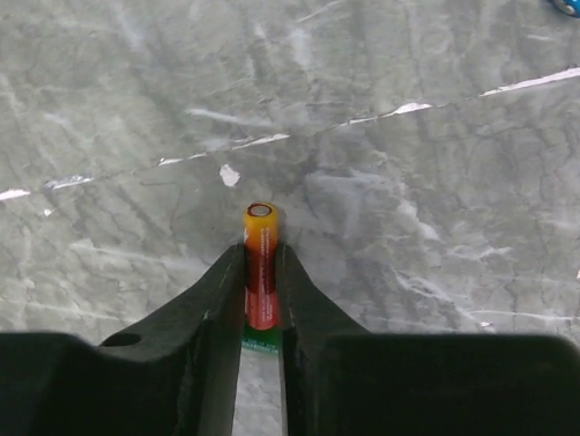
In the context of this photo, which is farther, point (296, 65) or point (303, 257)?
point (303, 257)

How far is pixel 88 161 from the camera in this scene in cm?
13.6

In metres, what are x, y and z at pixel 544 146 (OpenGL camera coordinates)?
(0.074, 0.021, -0.133)

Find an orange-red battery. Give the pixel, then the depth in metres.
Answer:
[261,266], 0.146 metres

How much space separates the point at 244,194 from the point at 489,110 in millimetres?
75

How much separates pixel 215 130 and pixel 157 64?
2.4 centimetres

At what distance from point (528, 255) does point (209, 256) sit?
0.345 ft

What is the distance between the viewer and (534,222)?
0.145m

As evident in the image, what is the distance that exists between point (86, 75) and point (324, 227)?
0.274 ft

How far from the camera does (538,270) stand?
15.4 centimetres

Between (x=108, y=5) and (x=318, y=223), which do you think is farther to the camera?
(x=318, y=223)

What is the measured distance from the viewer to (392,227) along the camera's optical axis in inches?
5.77

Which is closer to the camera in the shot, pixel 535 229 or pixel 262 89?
pixel 262 89

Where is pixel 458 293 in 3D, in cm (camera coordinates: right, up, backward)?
(5.8, -2.6, -15.9)

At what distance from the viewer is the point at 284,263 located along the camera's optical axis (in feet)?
0.406

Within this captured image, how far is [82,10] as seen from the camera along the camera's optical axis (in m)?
0.115

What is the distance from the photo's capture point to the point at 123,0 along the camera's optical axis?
11.4cm

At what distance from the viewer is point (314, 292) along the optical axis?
0.102 meters
